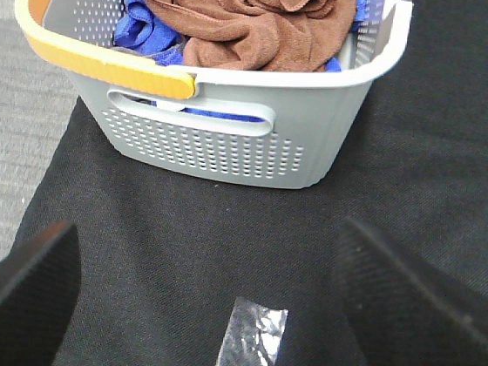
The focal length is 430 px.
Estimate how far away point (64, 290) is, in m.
0.107
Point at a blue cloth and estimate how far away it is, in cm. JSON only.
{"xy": [140, 21], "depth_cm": 46.5}
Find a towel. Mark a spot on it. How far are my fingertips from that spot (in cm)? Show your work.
Where the fingertips would meet: pixel (207, 250), depth ≈ 12.1 cm
Towel: pixel (253, 9), depth ≈ 41.3 cm
Forward = object depth − fingertip depth = 41.3 − 12.1 = 29.2 cm
Right of the fingertips ≈ 4.4 cm
Down from the fingertips ≈ -15.5 cm
Distance = √(forward² + right² + down²) = √(29.2² + 4.4² + (-15.5)²) = 33.4 cm
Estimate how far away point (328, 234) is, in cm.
39.3
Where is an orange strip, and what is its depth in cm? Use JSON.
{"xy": [105, 65], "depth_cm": 27.0}
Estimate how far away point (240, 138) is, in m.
0.327
